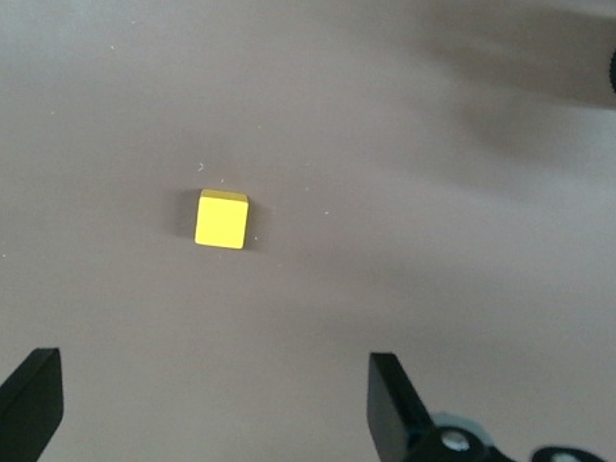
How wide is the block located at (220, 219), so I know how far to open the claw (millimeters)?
roughly 53 millimeters
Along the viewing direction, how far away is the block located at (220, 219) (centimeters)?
roughly 54.4 centimeters
